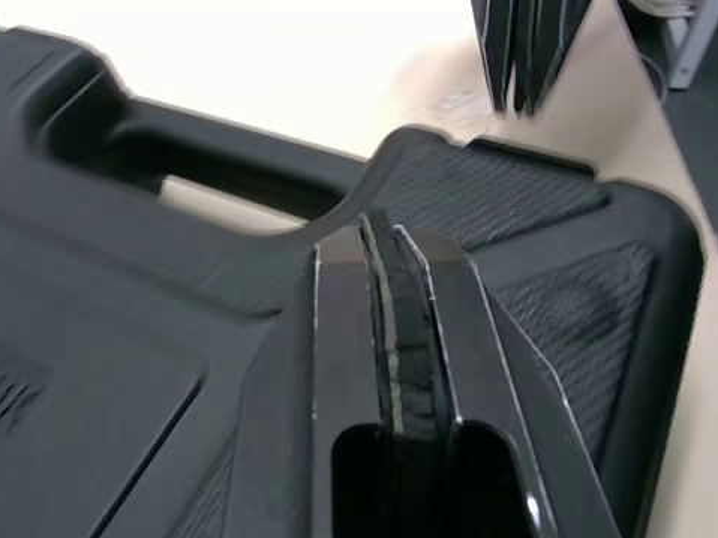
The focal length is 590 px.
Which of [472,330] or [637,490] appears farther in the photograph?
[637,490]

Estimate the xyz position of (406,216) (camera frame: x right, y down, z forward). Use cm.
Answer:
(1.0, -1.2, 13.0)

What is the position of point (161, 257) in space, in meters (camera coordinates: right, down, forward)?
(-0.042, -0.003, 0.126)

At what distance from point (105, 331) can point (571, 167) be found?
4.21 inches

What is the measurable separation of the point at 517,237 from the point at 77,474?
0.095 meters

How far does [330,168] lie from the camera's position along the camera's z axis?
16.3 centimetres

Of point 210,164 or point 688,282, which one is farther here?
point 210,164

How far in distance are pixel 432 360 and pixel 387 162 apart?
8.2 cm

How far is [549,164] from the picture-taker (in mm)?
133

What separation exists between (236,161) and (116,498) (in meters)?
0.104

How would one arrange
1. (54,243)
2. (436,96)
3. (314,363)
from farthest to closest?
(436,96) > (54,243) > (314,363)

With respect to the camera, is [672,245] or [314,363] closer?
[314,363]

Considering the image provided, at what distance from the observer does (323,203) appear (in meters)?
0.167

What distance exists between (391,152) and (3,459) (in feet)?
0.331

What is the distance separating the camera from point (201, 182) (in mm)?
189

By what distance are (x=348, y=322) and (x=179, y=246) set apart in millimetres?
72

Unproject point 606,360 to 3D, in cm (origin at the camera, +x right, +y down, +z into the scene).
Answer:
(4.5, 1.6, 10.6)

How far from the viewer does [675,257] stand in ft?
0.381

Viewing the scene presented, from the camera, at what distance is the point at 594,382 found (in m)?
0.104

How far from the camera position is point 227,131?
180mm

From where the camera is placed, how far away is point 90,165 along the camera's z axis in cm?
18.4

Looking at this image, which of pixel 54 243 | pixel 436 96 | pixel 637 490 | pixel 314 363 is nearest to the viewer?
pixel 314 363

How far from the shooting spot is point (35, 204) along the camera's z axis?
0.472 feet
